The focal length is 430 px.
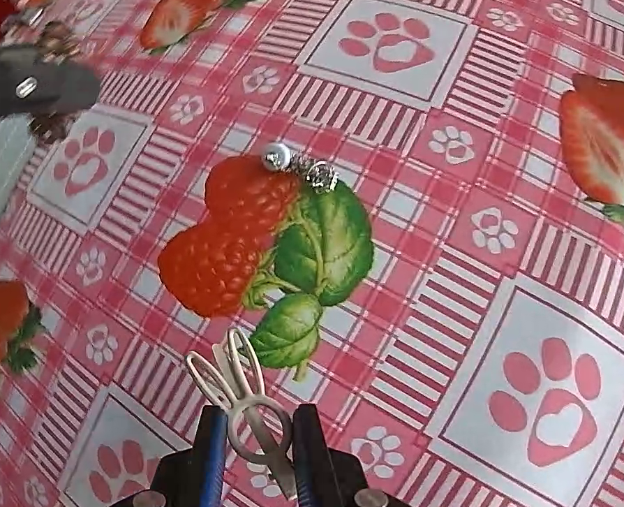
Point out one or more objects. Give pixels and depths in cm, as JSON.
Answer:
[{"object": "thin silver metal hair clip", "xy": [247, 394], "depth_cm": 12.1}]

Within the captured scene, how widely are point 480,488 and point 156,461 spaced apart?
0.130 m

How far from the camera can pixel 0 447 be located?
17.5cm

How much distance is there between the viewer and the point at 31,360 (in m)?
0.185

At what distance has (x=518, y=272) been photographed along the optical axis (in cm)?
15.0

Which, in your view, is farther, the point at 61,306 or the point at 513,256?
the point at 61,306

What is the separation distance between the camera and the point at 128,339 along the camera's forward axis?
175mm

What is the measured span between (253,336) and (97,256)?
93mm

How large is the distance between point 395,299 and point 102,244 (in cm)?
14.0

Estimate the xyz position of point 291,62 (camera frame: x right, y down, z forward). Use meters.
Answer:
(-0.008, -0.098, 0.204)

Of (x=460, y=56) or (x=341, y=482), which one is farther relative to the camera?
(x=460, y=56)

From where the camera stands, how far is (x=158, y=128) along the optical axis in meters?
0.209

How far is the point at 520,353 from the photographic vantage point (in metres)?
0.140

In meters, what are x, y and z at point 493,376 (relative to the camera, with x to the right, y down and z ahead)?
(0.066, 0.041, 0.140)

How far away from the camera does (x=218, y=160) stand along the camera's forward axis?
19.4 cm

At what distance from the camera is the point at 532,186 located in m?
0.159

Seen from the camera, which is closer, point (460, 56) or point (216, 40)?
point (460, 56)

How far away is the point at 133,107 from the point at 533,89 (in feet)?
0.681
